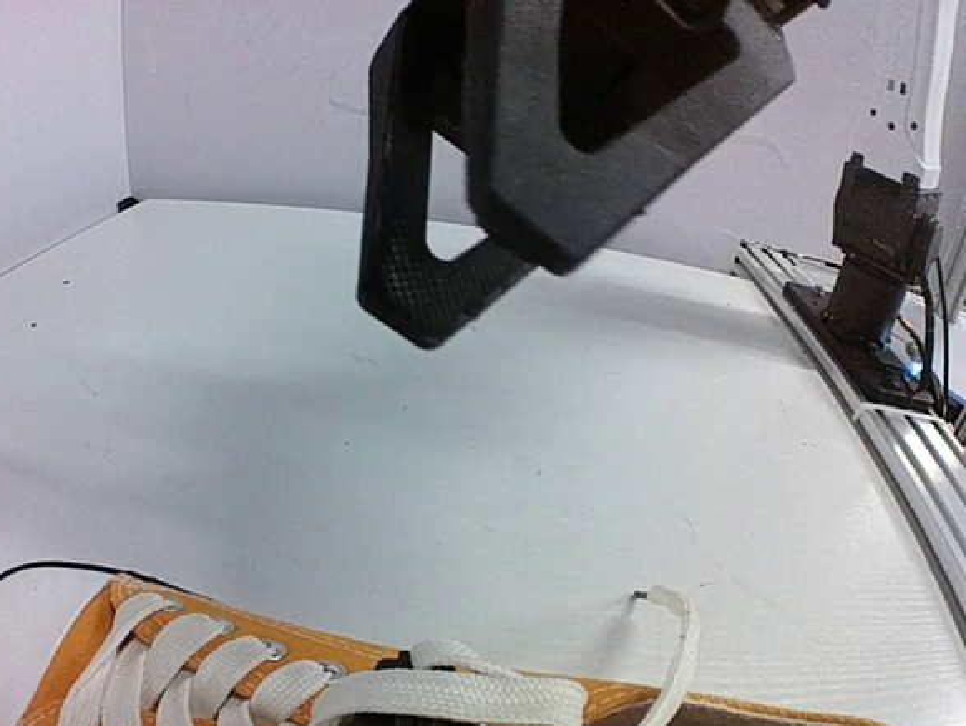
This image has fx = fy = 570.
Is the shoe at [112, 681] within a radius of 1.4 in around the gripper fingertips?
no
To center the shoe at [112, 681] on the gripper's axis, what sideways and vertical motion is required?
left by 2.9 in, down by 0.9 in
